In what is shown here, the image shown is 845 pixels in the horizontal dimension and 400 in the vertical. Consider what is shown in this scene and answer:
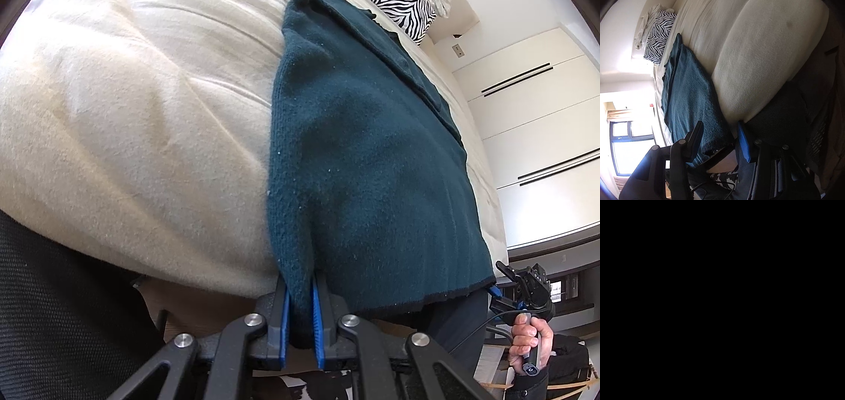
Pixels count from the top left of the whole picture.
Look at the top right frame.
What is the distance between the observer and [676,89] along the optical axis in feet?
1.193

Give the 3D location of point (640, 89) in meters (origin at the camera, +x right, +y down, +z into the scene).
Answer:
(-2.206, -0.284, 1.924)

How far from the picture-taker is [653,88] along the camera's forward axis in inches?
85.92

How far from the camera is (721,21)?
0.144 m

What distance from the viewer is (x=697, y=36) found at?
226mm

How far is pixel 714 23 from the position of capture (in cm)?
16.2

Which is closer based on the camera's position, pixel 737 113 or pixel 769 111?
pixel 769 111

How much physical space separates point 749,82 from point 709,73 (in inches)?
4.24

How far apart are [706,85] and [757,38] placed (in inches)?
4.69

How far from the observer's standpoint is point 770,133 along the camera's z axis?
9.0 centimetres

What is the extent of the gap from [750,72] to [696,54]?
0.596ft

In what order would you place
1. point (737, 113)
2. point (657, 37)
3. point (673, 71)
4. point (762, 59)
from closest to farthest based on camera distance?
1. point (762, 59)
2. point (737, 113)
3. point (673, 71)
4. point (657, 37)

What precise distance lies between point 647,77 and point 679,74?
277.3cm

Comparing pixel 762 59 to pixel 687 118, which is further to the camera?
pixel 687 118

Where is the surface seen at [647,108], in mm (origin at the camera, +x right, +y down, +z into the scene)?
(-2385, 292, 2442)

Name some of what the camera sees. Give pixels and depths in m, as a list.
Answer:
- blanket [694, 84]: 0.223 m

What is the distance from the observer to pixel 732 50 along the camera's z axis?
0.413ft

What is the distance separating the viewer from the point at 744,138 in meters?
0.084
